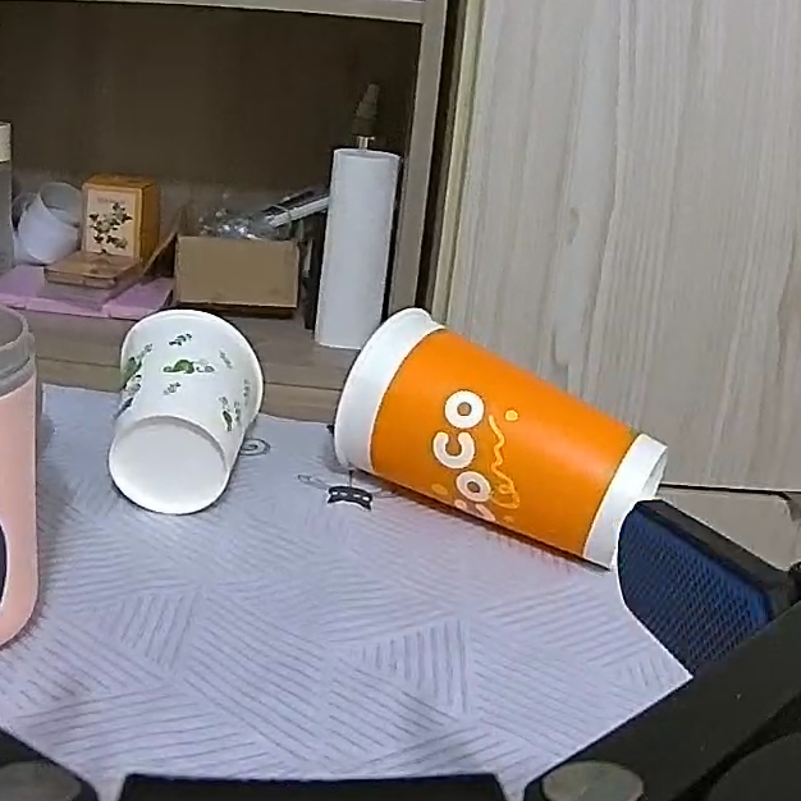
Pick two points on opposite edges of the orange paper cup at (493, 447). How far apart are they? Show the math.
Actual span ~ 6.8 cm
Edge pixels: (459, 510), (534, 376)
Span in pixels = sqrt((534 - 459)**2 + (510 - 376)**2) = 154 px
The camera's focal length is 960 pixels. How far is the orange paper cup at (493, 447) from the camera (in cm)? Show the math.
Distance = focal length * actual span / span in pixels = 960 * 6.8 / 154 = 42.4 cm
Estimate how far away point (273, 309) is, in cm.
92.5
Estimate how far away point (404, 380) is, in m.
0.417
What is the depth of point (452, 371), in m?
0.416
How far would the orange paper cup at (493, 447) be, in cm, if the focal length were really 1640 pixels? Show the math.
Distance = focal length * actual span / span in pixels = 1640 * 6.8 / 154 = 72.4 cm
